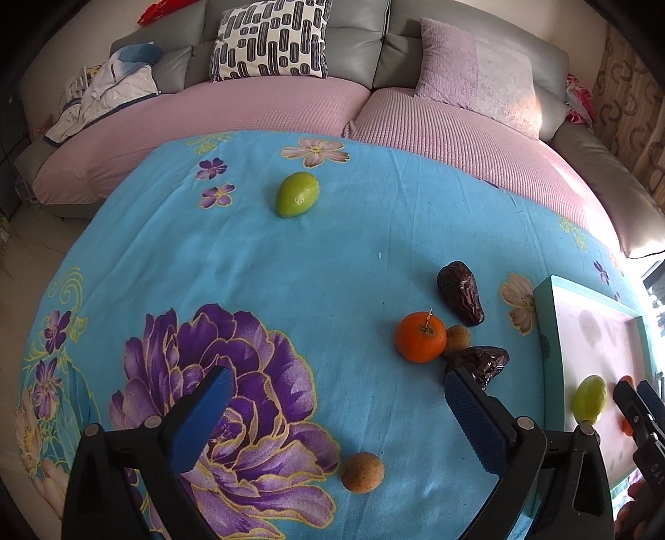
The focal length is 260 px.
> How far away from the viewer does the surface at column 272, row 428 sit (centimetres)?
14.2 cm
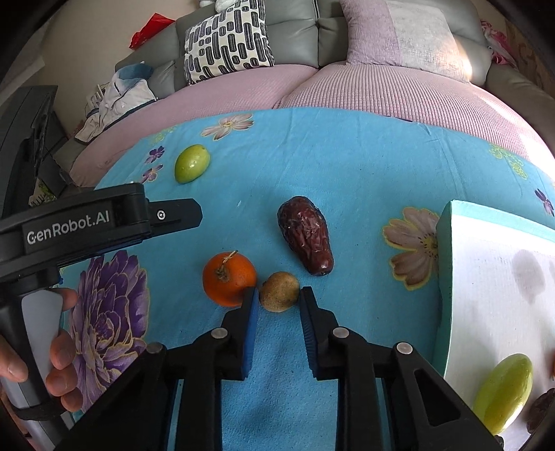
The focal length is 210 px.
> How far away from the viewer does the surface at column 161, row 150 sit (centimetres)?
30.8 cm
